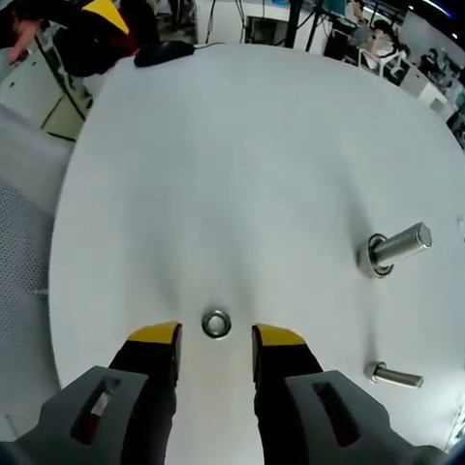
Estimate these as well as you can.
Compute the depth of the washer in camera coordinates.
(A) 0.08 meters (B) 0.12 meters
B
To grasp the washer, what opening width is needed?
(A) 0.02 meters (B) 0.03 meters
A
